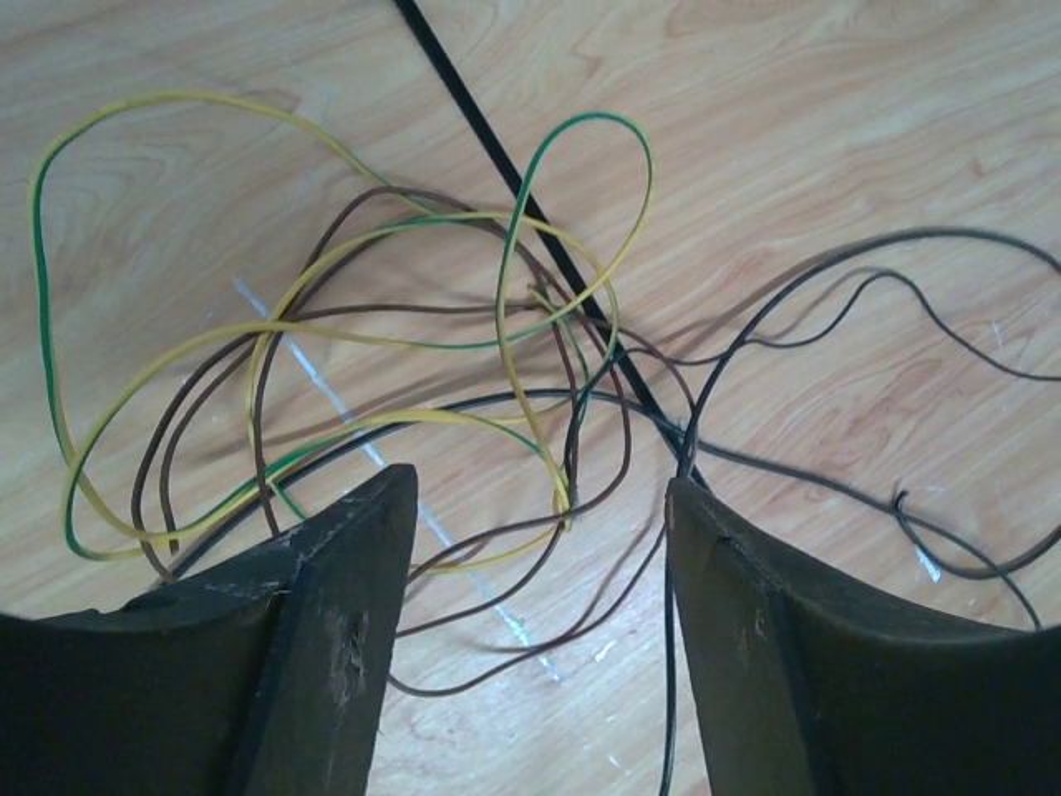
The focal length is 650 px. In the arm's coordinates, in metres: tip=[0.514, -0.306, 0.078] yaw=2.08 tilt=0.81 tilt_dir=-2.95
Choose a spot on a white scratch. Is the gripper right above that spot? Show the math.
White scratch: pixel (433, 523)
Where the gripper would land: (481, 441)
Gap right in the picture ≈ -0.015 m
Gap up in the picture ≈ -0.026 m
Picture right, in the arm's axes = (cos(yaw), sin(yaw)) = (cos(2.08), sin(2.08)) = (-0.487, 0.873)
Picture up, in the arm's axes = (-sin(yaw), cos(yaw)) = (-0.873, -0.487)
Move = gap right · picture right + gap up · picture up = -0.015 · (-0.487, 0.873) + (-0.026) · (-0.873, -0.487) = (0.030, 0.000) m
Target = tip + move = (0.514, -0.306) + (0.030, 0.000) = (0.544, -0.306) m
Distance to move = √(0.030² + 0.000²) = 0.030 m
Lined up (within 0.02 m)? 0.030 ≥ 0.02, so no
